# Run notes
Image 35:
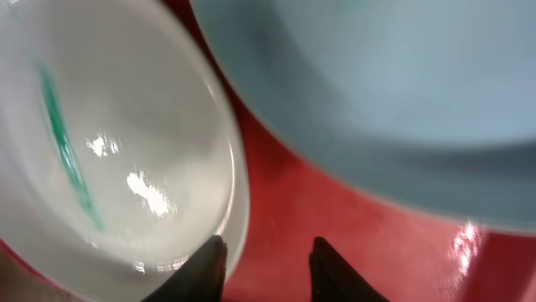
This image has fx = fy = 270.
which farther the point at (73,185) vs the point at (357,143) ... The point at (73,185).
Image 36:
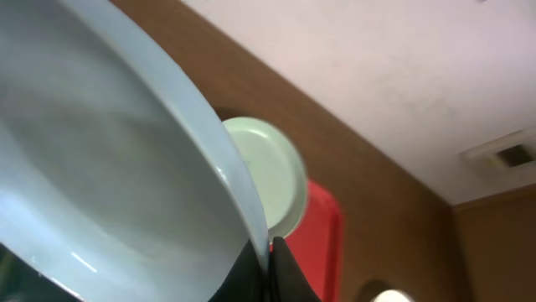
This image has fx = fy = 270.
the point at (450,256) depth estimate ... 71 cm.
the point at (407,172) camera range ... 77 cm.
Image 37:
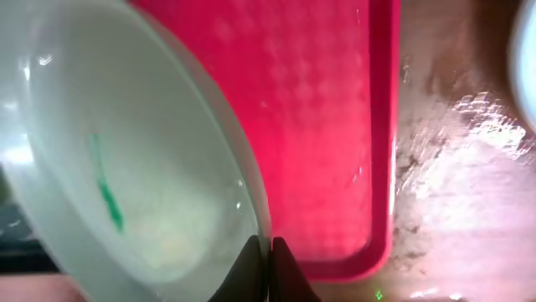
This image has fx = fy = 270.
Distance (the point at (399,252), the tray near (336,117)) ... 15 cm.
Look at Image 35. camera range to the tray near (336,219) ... 13 cm.
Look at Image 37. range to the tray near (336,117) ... 21 cm.
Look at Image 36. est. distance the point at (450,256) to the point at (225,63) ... 74 cm.
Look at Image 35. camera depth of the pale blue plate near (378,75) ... 10 cm.
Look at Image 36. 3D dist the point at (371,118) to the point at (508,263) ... 50 cm.
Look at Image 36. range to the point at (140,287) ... 15 cm.
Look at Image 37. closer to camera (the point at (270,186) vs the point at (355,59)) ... The point at (355,59).
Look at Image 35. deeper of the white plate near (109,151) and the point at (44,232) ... The point at (44,232).
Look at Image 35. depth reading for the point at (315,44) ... 10 cm.
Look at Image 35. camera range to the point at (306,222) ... 13 cm.
